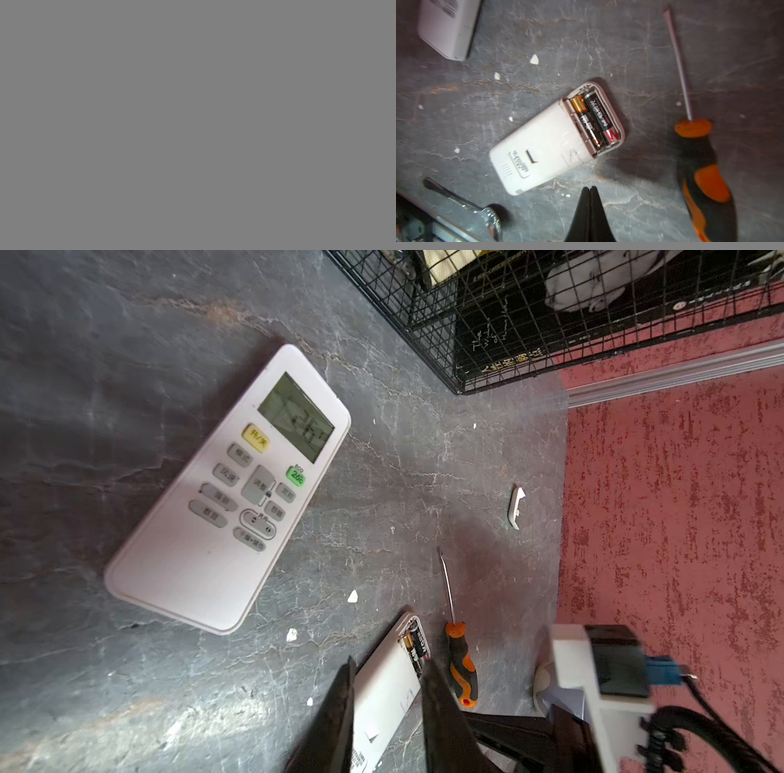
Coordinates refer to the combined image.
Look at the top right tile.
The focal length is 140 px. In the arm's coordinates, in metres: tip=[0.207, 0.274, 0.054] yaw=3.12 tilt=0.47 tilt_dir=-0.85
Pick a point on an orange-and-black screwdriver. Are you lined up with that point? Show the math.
Orange-and-black screwdriver: at (702, 177)
Spot straight below the gripper: (598, 171)
Offset right in the picture ≈ 0.071 m
Offset up in the picture ≈ 0.017 m (measured in the arm's xy plane; from this camera angle, the point appears below the landing spot)
Picture right, in the arm's axes = (cos(yaw), sin(yaw)) = (cos(3.12), sin(3.12)) = (-1.000, 0.022)
Picture up, in the arm's axes = (-sin(yaw), cos(yaw)) = (-0.022, -1.000)
Move = offset right × picture right + offset up × picture up = 0.071 × (-1.000, 0.022) + 0.017 × (-0.022, -1.000) = (-0.071, -0.015) m
Goal = tip + move = (0.207, 0.274) + (-0.071, -0.015) = (0.136, 0.259) m
Length of the move = √((-0.071)² + (-0.015)²) = 0.073 m
Lined up (within 0.02 m)? 0.073 ≥ 0.02, so no
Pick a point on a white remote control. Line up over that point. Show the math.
White remote control: at (546, 146)
Spot straight below the gripper: (598, 171)
Offset right in the picture ≈ -0.042 m
Offset up in the picture ≈ 0.024 m
Picture right, in the arm's axes = (cos(yaw), sin(yaw)) = (cos(3.12), sin(3.12)) = (-1.000, 0.022)
Picture up, in the arm's axes = (-sin(yaw), cos(yaw)) = (-0.022, -1.000)
Move = offset right × picture right + offset up × picture up = -0.042 × (-1.000, 0.022) + 0.024 × (-0.022, -1.000) = (0.041, -0.025) m
Goal = tip + move = (0.207, 0.274) + (0.041, -0.025) = (0.248, 0.249) m
Length of the move = √(0.041² + (-0.025)²) = 0.048 m
Lined up already (within 0.02 m)? 0.048 ≥ 0.02, so no
